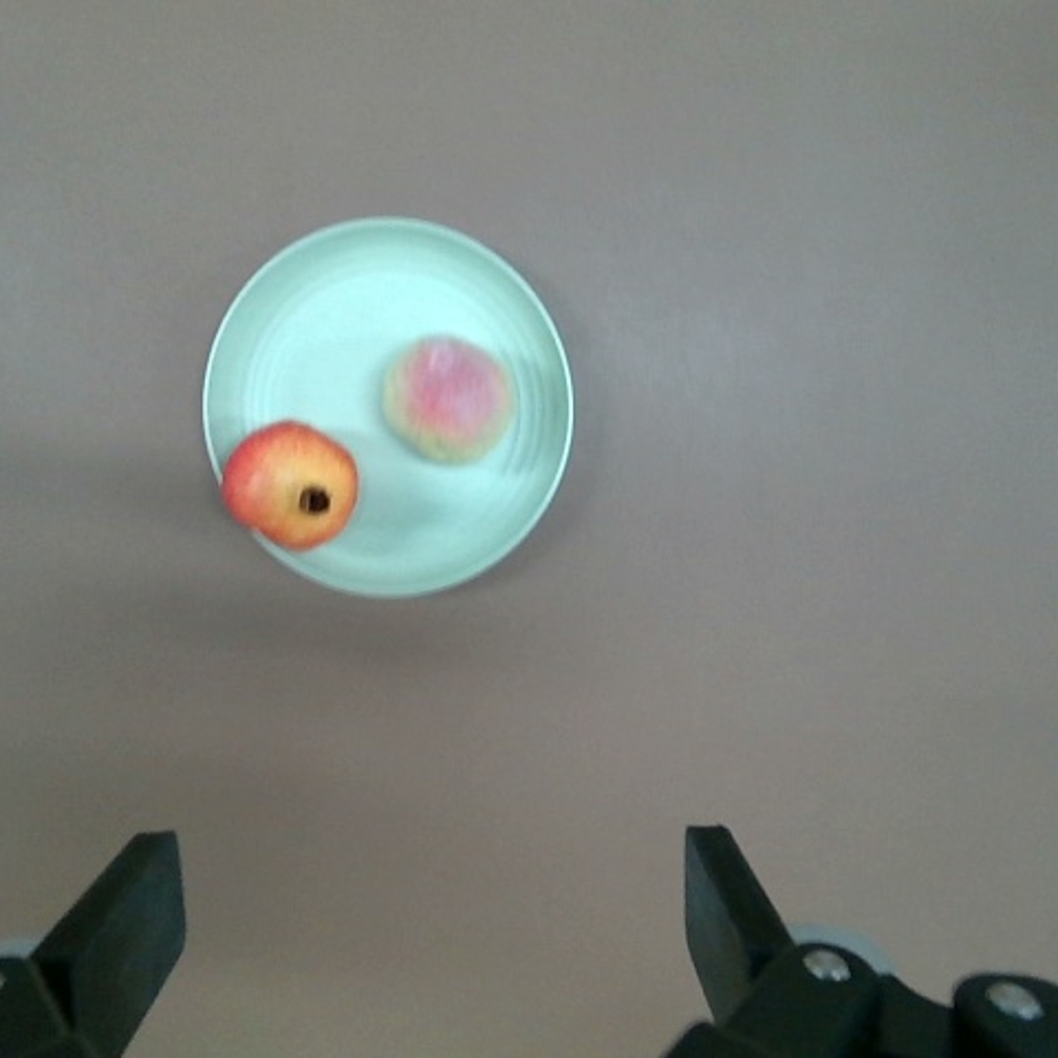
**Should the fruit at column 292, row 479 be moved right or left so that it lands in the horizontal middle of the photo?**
right

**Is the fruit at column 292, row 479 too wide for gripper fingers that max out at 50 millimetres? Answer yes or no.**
yes

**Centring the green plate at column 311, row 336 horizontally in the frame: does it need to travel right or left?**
right

